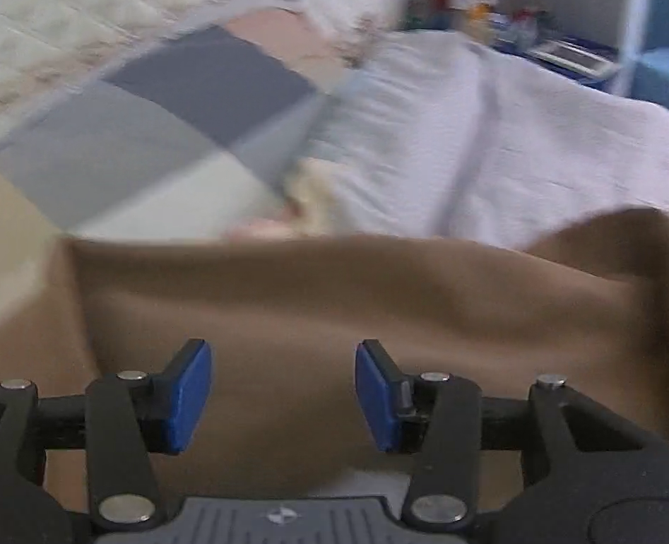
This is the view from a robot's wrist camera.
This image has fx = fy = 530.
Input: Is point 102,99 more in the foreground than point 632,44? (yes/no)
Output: Yes
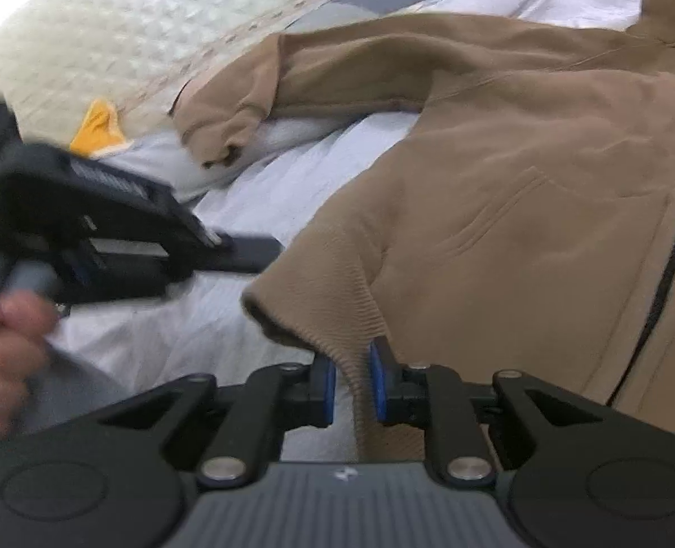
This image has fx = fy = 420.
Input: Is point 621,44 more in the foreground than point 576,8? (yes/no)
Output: Yes
